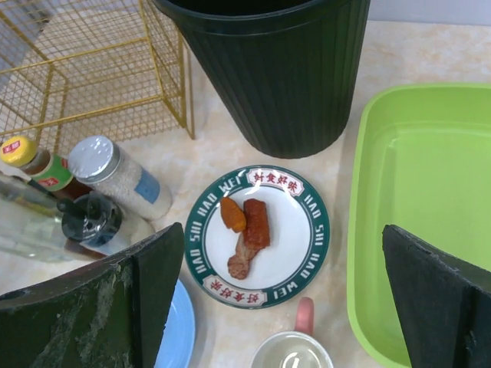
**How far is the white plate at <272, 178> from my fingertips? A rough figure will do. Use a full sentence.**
From the fingertips, the distance to the white plate at <272, 178> comes to 340 millimeters.

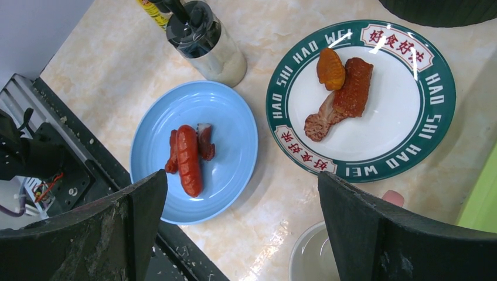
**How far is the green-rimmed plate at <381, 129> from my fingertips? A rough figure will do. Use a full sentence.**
From the fingertips, the distance to the green-rimmed plate comes to 207 millimeters.

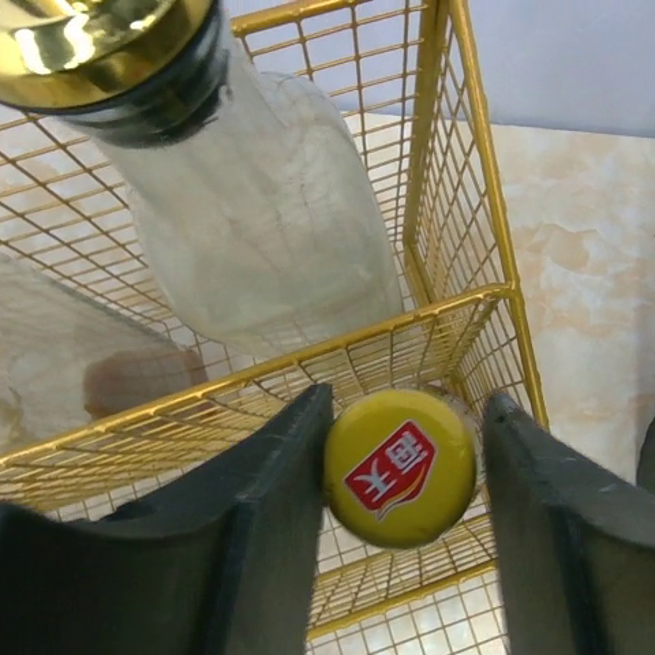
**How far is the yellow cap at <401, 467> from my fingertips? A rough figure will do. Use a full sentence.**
From the fingertips, the distance to the yellow cap at <401, 467> comes to 31 millimeters.

